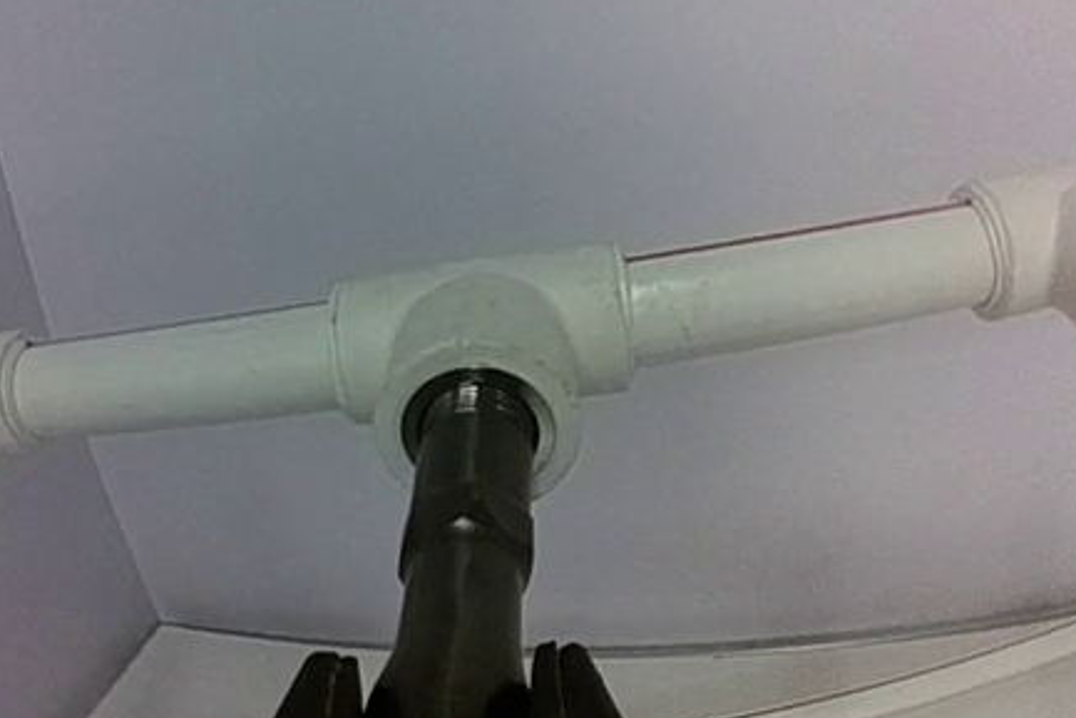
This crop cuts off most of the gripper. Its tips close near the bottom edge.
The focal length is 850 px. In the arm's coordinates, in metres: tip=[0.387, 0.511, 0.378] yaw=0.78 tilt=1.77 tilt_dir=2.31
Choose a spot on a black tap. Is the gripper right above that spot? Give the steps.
Black tap: at (468, 550)
Going straight down, the gripper lands at: (451, 687)
Error right in the picture ~ 0.004 m
Error up in the picture ~ 0.017 m
Picture right, in the arm's axes = (cos(yaw), sin(yaw)) = (cos(0.78), sin(0.78)) = (0.711, 0.703)
Picture up, in the arm's axes = (-sin(yaw), cos(yaw)) = (-0.703, 0.711)
Move = error right * picture right + error up * picture up = 0.004 * (0.711, 0.703) + 0.017 * (-0.703, 0.711) = (-0.009, 0.015) m
Target = tip + move = (0.387, 0.511) + (-0.009, 0.015) = (0.378, 0.526) m
Distance to move = sqrt((-0.009)**2 + 0.015**2) = 0.017 m
Lined up (within 0.02 m)? 0.017 < 0.02, so yes
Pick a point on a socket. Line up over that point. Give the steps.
Socket: at (480, 376)
Going straight down, the gripper lands at: (451, 687)
Error right in the picture ~ 0.008 m
Error up in the picture ~ 0.065 m
Picture right, in the arm's axes = (cos(yaw), sin(yaw)) = (cos(0.78), sin(0.78)) = (0.711, 0.703)
Picture up, in the arm's axes = (-sin(yaw), cos(yaw)) = (-0.703, 0.711)
Move = error right * picture right + error up * picture up = 0.008 * (0.711, 0.703) + 0.065 * (-0.703, 0.711) = (-0.040, 0.052) m
Target = tip + move = (0.387, 0.511) + (-0.040, 0.052) = (0.347, 0.563) m
Distance to move = sqrt((-0.040)**2 + 0.052**2) = 0.066 m
Already lined up (within 0.02 m)? 0.066 >= 0.02, so no
